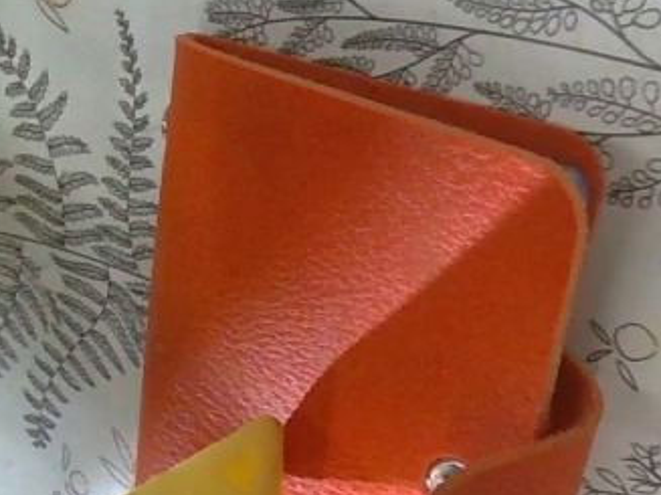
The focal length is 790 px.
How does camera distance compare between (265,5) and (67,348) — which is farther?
(67,348)

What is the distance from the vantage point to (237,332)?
0.129m

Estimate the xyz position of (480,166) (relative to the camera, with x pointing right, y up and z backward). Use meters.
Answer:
(0.018, 0.010, -0.095)

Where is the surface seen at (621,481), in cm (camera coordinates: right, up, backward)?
(4.3, -3.5, -11.1)

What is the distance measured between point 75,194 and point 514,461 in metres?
0.105

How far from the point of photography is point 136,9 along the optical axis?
0.471ft

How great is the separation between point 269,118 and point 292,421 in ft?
0.156

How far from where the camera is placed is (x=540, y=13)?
105 mm

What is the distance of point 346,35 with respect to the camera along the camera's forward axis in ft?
0.400

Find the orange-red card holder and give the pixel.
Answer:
[364, 281]

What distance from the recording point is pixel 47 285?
17.2 cm

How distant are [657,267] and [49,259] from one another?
0.122 m

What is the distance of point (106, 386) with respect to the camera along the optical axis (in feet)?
0.554

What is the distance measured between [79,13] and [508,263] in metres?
0.098

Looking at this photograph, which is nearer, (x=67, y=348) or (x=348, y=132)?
(x=348, y=132)

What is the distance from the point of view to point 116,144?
0.153 metres

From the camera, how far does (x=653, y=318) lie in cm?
10.4

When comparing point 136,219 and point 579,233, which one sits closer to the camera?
point 579,233
